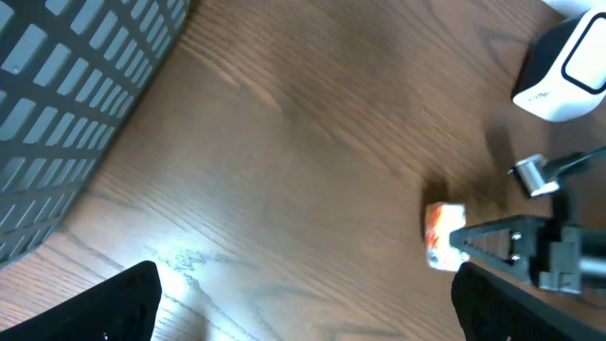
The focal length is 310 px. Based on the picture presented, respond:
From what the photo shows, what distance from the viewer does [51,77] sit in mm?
182

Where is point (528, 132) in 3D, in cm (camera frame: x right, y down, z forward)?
(33.1, -5.7, 45.0)

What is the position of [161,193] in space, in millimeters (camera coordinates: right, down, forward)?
(-167, 26, 357)

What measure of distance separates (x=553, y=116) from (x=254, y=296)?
481 millimetres

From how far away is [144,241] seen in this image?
0.353 meters

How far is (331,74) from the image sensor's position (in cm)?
39.8

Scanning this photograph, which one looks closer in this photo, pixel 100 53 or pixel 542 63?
pixel 100 53

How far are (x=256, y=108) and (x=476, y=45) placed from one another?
1.078 feet

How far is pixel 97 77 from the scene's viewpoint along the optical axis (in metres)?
0.229

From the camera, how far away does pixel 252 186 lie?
0.377 metres

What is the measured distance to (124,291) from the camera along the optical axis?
0.081 meters

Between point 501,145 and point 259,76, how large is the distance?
35.4 centimetres

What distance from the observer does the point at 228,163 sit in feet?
1.220

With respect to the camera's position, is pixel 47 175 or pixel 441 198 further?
pixel 441 198

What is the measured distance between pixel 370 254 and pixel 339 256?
0.139 ft

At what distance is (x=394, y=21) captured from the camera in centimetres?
41.5

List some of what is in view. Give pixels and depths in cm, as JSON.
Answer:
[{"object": "hazy basket", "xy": [65, 113], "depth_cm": 21.7}]

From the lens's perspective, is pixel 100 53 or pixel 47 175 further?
pixel 47 175
